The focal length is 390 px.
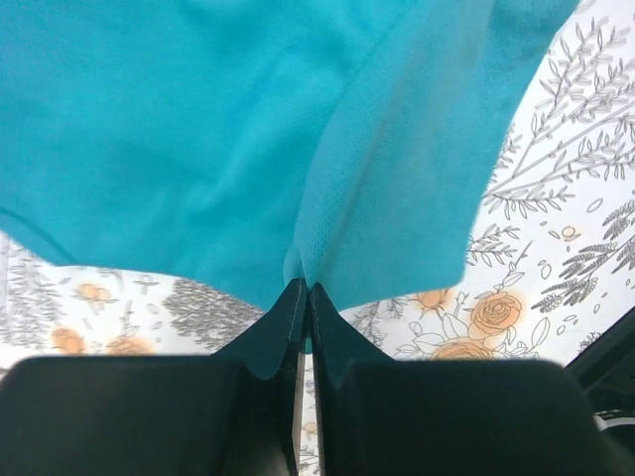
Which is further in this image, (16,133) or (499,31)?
(16,133)

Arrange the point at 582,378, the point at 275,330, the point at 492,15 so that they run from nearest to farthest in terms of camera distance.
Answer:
the point at 275,330 → the point at 492,15 → the point at 582,378

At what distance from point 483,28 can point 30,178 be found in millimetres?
213

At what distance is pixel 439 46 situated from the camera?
149 millimetres

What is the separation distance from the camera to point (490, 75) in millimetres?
160

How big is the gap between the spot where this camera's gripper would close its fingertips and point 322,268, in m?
0.01

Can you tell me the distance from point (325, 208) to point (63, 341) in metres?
0.20

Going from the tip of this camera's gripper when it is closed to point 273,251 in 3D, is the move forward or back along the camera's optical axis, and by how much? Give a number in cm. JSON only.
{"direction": "forward", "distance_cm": 4.9}

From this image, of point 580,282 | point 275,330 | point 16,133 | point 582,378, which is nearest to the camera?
point 275,330

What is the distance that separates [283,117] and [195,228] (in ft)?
0.23

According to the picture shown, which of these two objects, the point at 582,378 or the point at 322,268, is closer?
the point at 322,268

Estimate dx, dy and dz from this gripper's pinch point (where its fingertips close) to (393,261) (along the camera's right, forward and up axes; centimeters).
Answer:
(4.1, 3.7, 0.9)

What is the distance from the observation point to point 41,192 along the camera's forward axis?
18.9 centimetres

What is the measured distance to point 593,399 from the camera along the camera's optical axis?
0.24 m

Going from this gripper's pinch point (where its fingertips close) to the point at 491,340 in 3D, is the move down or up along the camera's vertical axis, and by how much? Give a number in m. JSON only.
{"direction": "down", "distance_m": 0.040}

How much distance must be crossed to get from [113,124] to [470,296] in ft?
0.65

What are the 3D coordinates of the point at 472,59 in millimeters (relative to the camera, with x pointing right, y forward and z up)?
(66, 156, 73)

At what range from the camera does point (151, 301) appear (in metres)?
0.22

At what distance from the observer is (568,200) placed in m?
0.19

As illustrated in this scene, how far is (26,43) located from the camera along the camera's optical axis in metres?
0.16

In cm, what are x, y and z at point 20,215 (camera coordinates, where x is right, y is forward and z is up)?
(-14.6, 19.4, 1.3)

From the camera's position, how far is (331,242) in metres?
0.16

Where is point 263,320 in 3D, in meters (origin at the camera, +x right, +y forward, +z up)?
(-0.012, 0.100, -0.020)

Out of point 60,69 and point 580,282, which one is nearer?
point 60,69

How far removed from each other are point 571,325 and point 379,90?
17.5cm

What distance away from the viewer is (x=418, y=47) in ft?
0.48

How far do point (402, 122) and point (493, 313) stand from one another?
0.12m
